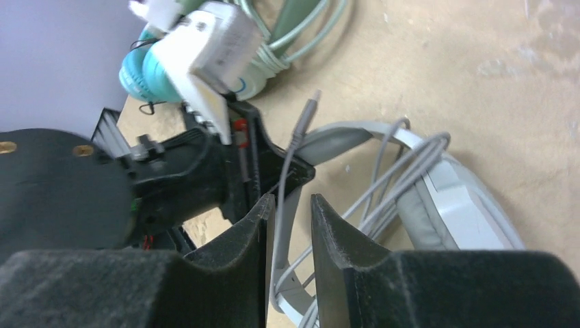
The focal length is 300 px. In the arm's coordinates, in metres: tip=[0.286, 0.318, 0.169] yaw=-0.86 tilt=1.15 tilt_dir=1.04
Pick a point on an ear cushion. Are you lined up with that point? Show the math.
Ear cushion: at (423, 225)
Going straight down, the gripper lands at: (393, 205)
Offset right in the image ≈ 0.046 m
Offset up in the image ≈ -0.014 m
Image right, in the arm's axes = (cos(yaw), sin(yaw)) = (cos(-0.86), sin(-0.86)) = (0.652, -0.758)
Image up, in the arm's axes = (-sin(yaw), cos(yaw)) = (0.758, 0.652)
Move = offset right * image right + offset up * image up = 0.046 * (0.652, -0.758) + (-0.014) * (0.758, 0.652) = (0.019, -0.044) m
Target = tip + move = (0.286, 0.318) + (0.019, -0.044) = (0.305, 0.274) m
Length of the move = sqrt(0.019^2 + (-0.044)^2) = 0.048 m
Lined up (within 0.02 m)? 0.048 >= 0.02, so no
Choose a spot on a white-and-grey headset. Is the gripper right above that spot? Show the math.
White-and-grey headset: at (450, 212)
Going straight down, the gripper lands at: (393, 205)
Offset right in the image ≈ 0.061 m
Offset up in the image ≈ -0.007 m
Image right, in the arm's axes = (cos(yaw), sin(yaw)) = (cos(-0.86), sin(-0.86)) = (0.652, -0.758)
Image up, in the arm's axes = (-sin(yaw), cos(yaw)) = (0.758, 0.652)
Move = offset right * image right + offset up * image up = 0.061 * (0.652, -0.758) + (-0.007) * (0.758, 0.652) = (0.034, -0.051) m
Target = tip + move = (0.286, 0.318) + (0.034, -0.051) = (0.320, 0.267) m
Length of the move = sqrt(0.034^2 + (-0.051)^2) = 0.061 m
Lined up (within 0.02 m)? 0.061 >= 0.02, so no
